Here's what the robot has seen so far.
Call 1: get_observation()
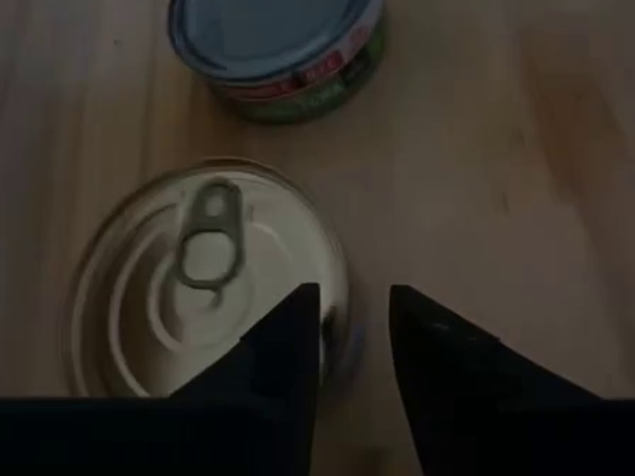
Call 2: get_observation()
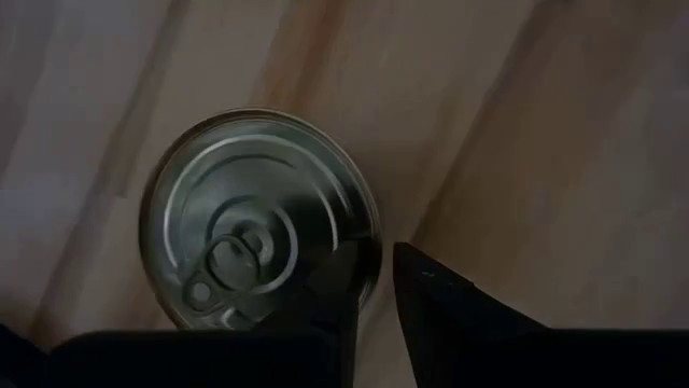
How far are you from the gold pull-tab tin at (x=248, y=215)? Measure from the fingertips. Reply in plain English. Close to 4.4 cm.
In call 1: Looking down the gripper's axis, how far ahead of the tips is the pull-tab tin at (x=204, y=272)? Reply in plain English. About 2.1 cm, forward only.
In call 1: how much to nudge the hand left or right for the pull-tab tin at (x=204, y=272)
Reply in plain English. About 4.3 cm to the left.
